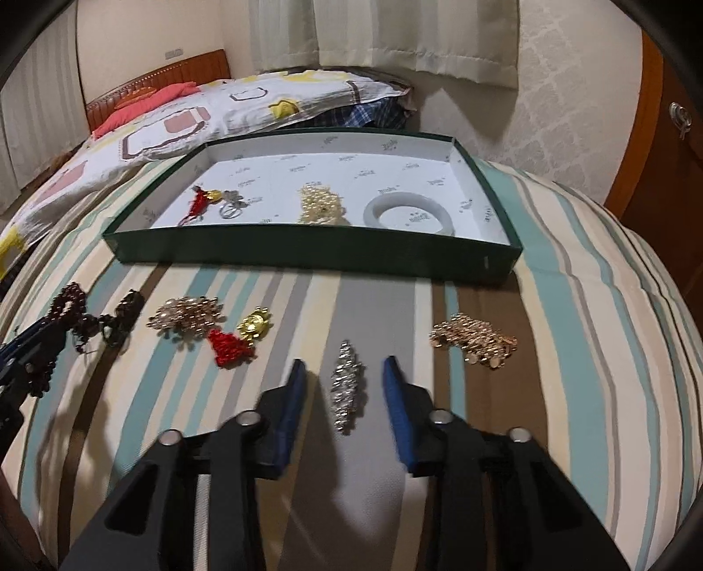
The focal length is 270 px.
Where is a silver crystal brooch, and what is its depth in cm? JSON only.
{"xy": [347, 387], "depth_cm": 12.2}
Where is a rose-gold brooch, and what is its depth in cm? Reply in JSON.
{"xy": [187, 316], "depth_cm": 13.9}
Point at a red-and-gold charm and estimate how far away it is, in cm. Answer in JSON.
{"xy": [202, 199], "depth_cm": 22.6}
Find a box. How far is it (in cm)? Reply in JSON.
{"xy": [308, 252], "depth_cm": 15.8}
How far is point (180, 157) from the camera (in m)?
0.37
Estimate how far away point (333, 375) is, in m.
0.13
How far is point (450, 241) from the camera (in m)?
0.14
